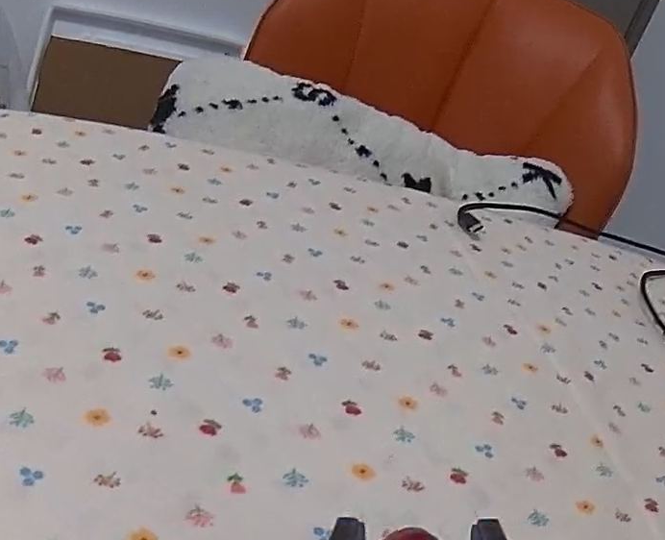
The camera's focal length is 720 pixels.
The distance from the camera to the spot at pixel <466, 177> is 31in.
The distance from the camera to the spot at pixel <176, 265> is 12in.
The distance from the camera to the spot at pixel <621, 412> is 12in.
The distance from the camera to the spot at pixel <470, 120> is 34in.
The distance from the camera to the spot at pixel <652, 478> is 11in.
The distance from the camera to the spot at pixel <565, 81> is 32in.
